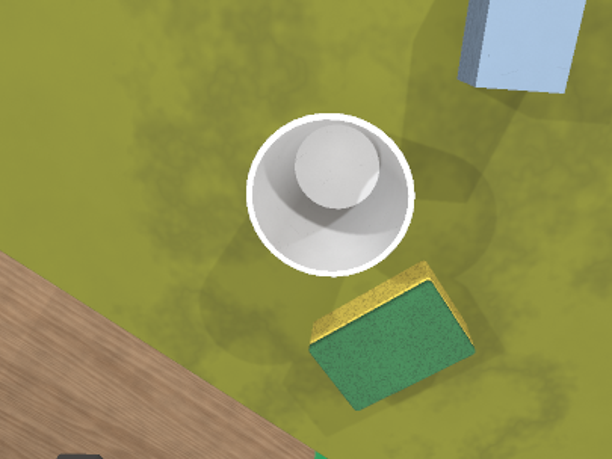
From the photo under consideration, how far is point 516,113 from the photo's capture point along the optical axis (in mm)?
315

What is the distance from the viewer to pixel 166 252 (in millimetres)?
370

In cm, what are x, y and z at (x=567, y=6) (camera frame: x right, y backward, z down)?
(12.0, -24.4, -10.1)

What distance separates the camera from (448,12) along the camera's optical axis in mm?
302

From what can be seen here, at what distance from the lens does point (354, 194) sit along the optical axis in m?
0.338

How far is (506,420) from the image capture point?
0.387m

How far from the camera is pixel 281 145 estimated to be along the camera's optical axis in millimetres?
283

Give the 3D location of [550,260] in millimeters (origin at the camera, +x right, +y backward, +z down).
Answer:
(163, -342, 21)

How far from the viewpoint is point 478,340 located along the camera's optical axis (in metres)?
0.367

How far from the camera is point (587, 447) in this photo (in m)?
0.387
